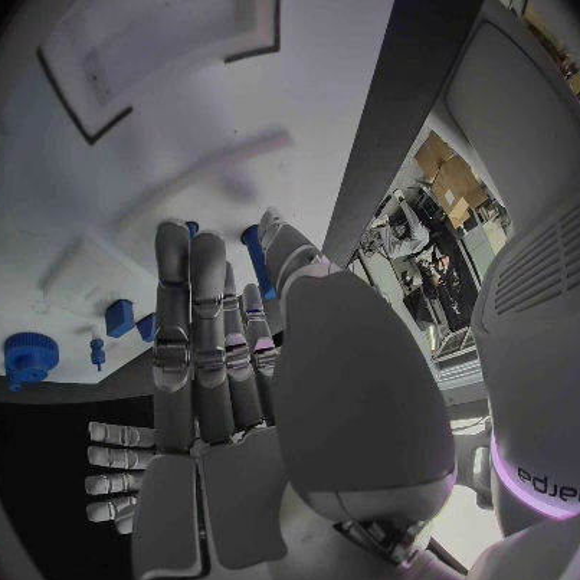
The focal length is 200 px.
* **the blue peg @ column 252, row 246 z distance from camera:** 5.2 in
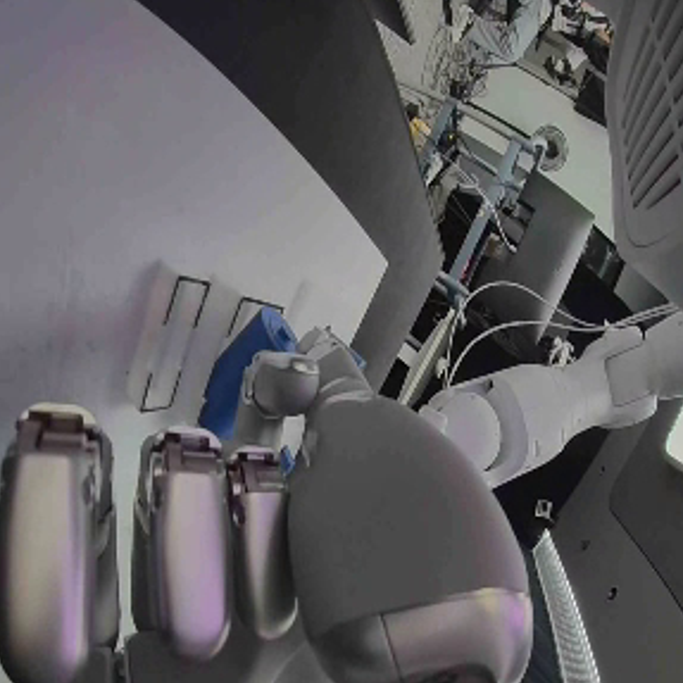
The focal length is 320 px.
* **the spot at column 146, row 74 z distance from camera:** 3.2 in
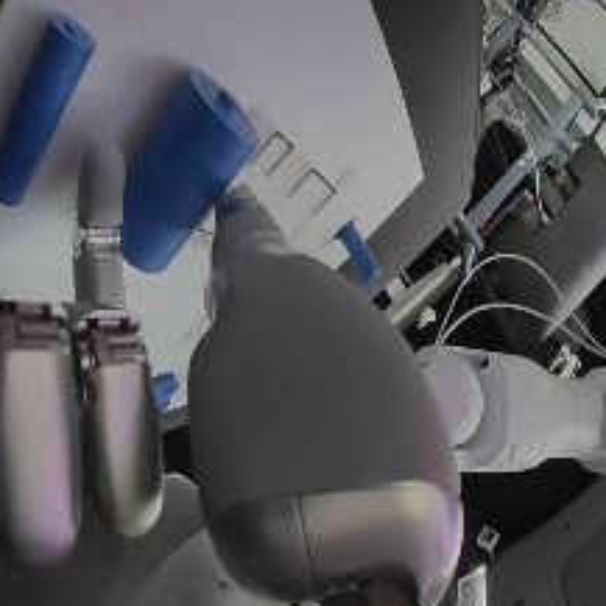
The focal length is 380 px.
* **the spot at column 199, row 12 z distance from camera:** 4.2 in
